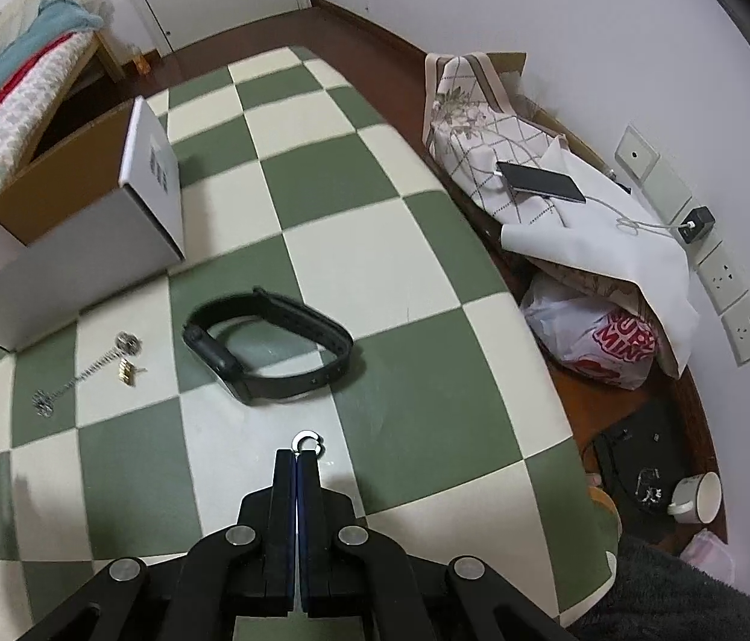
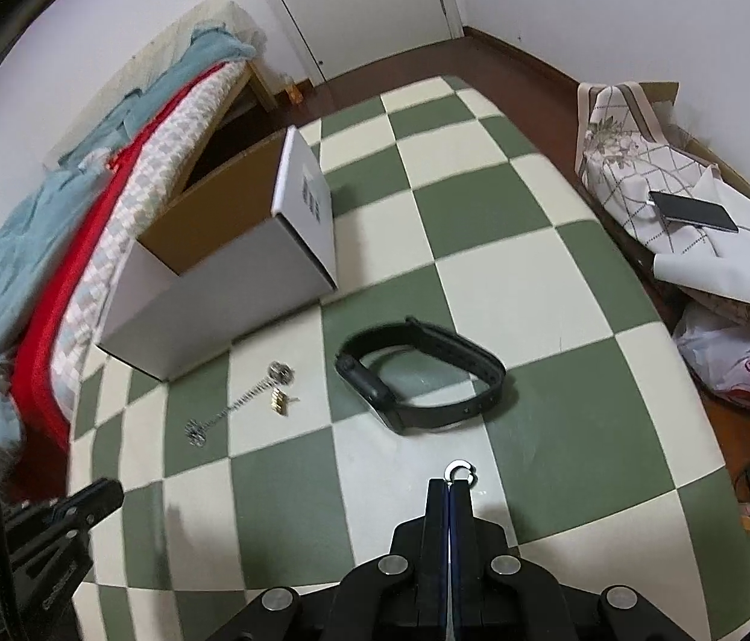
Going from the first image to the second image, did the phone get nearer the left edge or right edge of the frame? right edge
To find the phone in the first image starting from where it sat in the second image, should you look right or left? left
